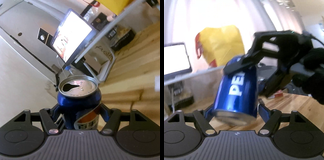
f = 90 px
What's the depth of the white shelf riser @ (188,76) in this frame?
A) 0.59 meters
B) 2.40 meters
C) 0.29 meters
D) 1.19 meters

C) 0.29 meters

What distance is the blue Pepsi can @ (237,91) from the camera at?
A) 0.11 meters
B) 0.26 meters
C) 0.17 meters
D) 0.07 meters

A) 0.11 meters

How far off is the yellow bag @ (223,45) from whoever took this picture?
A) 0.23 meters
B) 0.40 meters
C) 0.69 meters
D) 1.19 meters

B) 0.40 meters

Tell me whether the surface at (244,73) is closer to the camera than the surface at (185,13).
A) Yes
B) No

A) Yes

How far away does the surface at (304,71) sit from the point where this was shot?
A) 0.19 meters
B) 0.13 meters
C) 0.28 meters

B) 0.13 meters

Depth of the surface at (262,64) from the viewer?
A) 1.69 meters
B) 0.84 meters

B) 0.84 meters

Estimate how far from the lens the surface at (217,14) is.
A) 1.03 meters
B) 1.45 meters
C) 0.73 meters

C) 0.73 meters

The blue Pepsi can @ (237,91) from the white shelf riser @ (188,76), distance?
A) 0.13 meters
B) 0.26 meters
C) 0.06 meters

B) 0.26 meters

